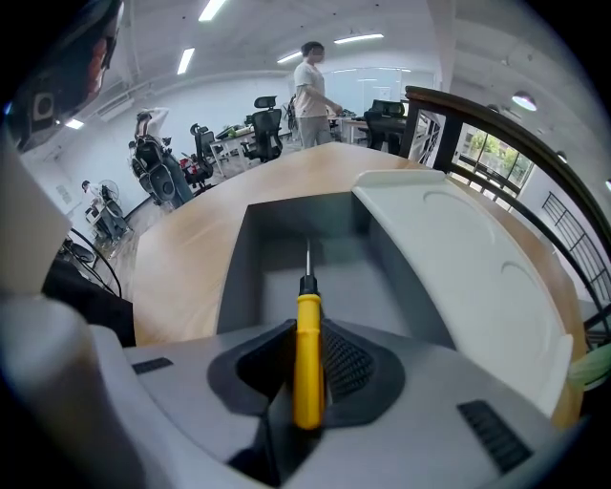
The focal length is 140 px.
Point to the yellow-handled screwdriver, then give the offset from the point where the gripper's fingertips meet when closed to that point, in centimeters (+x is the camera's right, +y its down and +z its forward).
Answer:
(308, 334), offset (0.8, 1.4, -0.3)

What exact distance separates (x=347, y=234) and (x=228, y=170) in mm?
3856

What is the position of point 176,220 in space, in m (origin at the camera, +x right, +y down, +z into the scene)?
(-0.326, -0.071, 0.282)

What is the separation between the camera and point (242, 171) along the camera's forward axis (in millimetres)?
2715

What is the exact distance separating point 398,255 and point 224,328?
0.448 feet

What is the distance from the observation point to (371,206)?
12.1 centimetres

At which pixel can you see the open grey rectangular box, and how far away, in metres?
(239, 278), 0.112 metres

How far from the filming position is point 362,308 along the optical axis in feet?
0.415

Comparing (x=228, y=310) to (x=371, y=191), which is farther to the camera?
(x=371, y=191)

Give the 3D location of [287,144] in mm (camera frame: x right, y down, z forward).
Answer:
(-608, -3235, 3895)

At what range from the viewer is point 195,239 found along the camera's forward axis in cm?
22.4

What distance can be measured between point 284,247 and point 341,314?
0.342ft

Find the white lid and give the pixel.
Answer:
(459, 257)

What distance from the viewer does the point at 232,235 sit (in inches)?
8.63

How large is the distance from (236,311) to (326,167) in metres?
0.401

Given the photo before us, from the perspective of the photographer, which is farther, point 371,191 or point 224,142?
point 224,142

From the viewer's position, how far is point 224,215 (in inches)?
10.29

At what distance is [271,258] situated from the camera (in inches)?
6.84

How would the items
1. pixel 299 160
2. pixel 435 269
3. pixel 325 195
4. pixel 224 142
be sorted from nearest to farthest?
1. pixel 435 269
2. pixel 325 195
3. pixel 299 160
4. pixel 224 142

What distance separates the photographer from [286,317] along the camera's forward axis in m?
0.129
